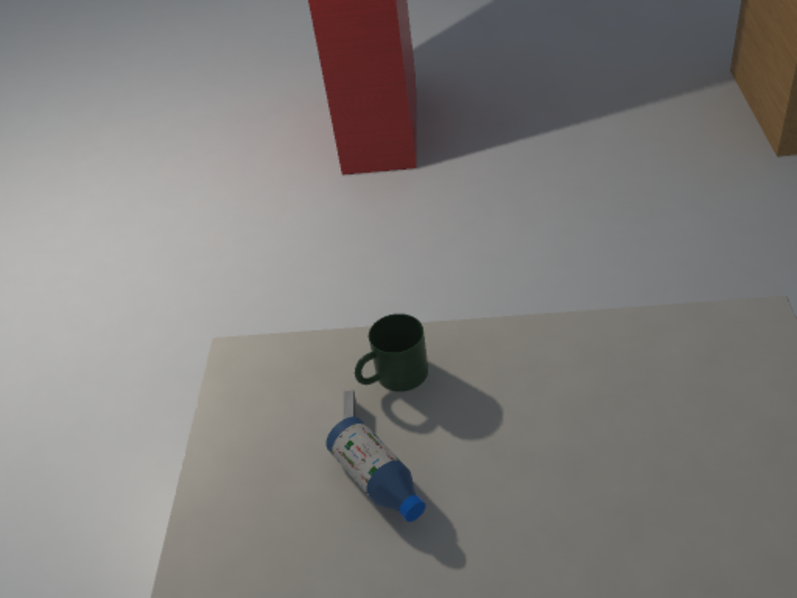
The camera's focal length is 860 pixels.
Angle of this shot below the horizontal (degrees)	43
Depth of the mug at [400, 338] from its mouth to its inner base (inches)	2.9
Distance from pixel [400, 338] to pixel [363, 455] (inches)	8.9
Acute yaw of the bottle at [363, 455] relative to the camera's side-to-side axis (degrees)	53
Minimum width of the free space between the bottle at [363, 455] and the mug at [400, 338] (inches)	2.7
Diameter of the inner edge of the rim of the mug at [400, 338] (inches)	2.9
